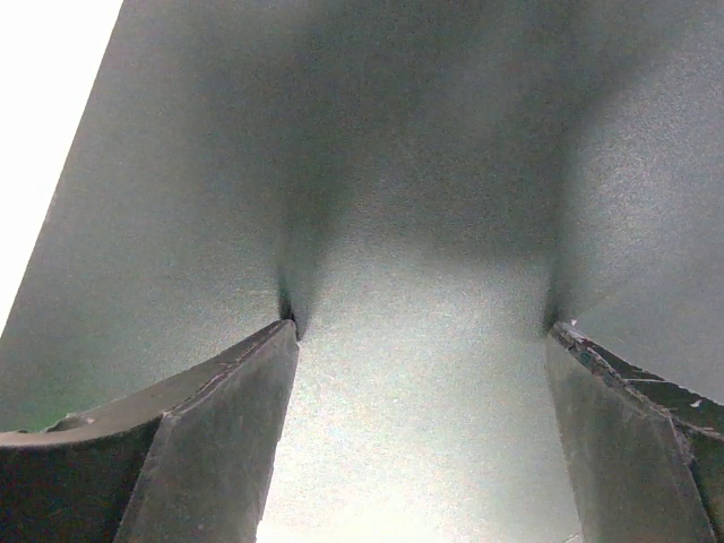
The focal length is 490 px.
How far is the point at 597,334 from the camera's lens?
14.4 cm

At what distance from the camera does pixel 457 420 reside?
17.3 cm

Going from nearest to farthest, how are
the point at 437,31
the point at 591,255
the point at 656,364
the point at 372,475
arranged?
the point at 437,31, the point at 591,255, the point at 656,364, the point at 372,475

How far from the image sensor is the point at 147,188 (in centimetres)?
13.1

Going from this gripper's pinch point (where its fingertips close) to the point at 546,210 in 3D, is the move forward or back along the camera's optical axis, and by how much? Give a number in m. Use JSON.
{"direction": "back", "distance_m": 0.026}

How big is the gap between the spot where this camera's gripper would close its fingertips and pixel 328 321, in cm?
2.7

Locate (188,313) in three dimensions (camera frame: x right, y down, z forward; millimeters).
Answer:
(-52, 13, 155)

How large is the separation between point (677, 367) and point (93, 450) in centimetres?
16.1

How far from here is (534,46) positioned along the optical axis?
10.1cm

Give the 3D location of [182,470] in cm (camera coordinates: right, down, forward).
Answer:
(-2.9, 3.3, 8.4)

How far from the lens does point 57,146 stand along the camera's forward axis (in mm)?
127

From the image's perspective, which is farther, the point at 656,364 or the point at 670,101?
the point at 656,364

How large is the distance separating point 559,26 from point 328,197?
6.6 cm

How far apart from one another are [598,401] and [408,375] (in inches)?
2.87

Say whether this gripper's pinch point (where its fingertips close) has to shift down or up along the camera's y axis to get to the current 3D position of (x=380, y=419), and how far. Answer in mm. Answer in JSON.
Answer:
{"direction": "down", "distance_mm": 34}

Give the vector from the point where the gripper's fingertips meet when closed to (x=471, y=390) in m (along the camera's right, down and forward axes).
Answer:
(0.021, 0.021, 0.015)

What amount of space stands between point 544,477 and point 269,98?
0.564 ft

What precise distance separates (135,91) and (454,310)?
3.89 inches

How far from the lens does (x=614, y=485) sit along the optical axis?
0.292ft

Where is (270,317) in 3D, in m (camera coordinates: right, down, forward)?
(-0.027, 0.014, 0.153)

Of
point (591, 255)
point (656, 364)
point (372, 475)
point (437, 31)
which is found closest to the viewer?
point (437, 31)

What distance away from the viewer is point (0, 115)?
0.124m

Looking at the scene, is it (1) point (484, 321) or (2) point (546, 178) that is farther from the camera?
(1) point (484, 321)

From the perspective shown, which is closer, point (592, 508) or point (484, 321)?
point (592, 508)

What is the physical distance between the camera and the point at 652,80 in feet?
0.333

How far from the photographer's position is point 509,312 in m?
0.143

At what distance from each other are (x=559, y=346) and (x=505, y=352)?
0.028 meters
